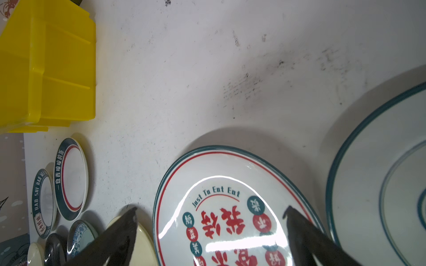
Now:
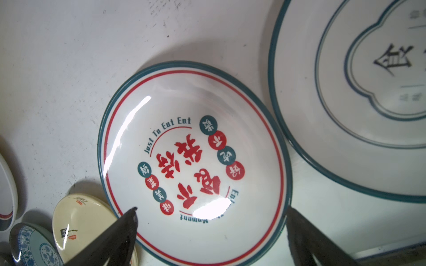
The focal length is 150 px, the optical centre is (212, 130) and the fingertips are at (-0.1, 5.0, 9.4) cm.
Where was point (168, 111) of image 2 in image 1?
[221, 179]
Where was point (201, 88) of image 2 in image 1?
[256, 175]
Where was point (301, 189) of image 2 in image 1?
out of view
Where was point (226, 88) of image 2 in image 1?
[281, 185]
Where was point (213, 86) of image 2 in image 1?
[268, 178]
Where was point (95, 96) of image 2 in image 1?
[163, 143]
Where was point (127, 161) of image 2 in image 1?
[176, 207]
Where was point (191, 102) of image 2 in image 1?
[243, 180]
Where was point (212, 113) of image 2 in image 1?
[262, 197]
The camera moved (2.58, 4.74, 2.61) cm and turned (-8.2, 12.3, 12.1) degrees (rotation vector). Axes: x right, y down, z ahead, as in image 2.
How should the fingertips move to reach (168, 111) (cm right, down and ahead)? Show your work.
Same point in image 1: (221, 179)
Lens distortion: small, but non-square pixels can throw off triangulation
Depth ≈ 15.0 cm
Right of the camera = (x − centre x) × depth / focal length = (168 − 212) × 15.0 / 150 = -4.4 cm
Down from the camera = (y − centre y) × depth / focal length = (111 − 130) × 15.0 / 150 = -1.9 cm
Offset = (right, down, depth) − fingertips = (-4.4, -1.9, 15.0) − (-0.1, 5.0, 9.4) = (-4.3, -6.9, 5.6) cm
Between the fingers? no
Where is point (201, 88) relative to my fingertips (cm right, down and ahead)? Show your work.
Same point in image 1: (256, 175)
Lens distortion: small, but non-square pixels can throw off triangulation
Depth ≈ 13.2 cm
Right of the camera ≈ -0.9 cm
Down from the camera ≈ -3.5 cm
Offset = (right, down, depth) − fingertips = (-0.9, -3.5, 13.2) − (-0.1, 5.0, 9.4) = (-0.8, -8.5, 3.8) cm
Between the fingers? no
